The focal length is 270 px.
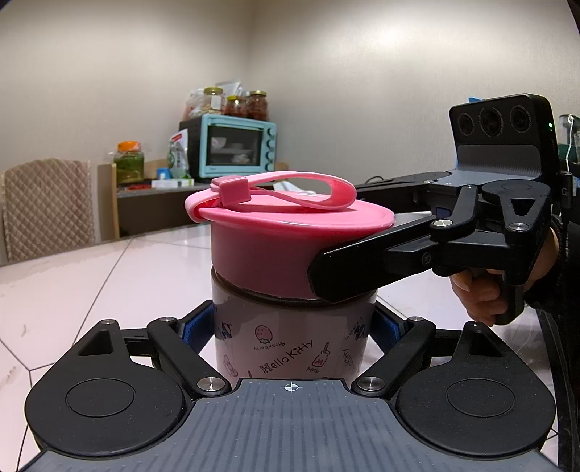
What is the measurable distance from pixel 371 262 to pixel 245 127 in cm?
126.4

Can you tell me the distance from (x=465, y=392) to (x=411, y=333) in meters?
0.03

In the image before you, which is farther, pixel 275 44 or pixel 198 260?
pixel 275 44

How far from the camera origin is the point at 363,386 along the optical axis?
0.204 ft

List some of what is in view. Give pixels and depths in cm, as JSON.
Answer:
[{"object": "turquoise toaster oven", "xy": [236, 145], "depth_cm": 123.0}, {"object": "pink Hello Kitty bottle", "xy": [293, 344], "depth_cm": 9.3}, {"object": "white tiled table", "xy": [108, 283], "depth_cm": 30.2}]

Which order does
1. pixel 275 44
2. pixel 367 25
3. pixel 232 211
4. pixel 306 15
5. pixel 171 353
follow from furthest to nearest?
pixel 275 44
pixel 306 15
pixel 367 25
pixel 232 211
pixel 171 353

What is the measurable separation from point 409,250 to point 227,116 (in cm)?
127.5

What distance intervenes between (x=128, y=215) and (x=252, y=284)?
119.5cm

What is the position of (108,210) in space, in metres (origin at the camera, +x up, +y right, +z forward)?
(0.118, -0.751, 0.937)

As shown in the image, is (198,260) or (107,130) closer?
(198,260)

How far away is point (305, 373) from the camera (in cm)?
9.7

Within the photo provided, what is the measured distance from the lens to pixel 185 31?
1059 mm

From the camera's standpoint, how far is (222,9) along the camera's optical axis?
3.808 ft

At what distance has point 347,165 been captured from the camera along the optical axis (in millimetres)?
1161

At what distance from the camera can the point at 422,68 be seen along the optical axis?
84.9 centimetres

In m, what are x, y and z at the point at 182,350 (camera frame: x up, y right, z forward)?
(-0.035, -0.034, 0.076)

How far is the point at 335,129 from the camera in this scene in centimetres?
115.9

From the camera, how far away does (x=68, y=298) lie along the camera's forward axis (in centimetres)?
24.6
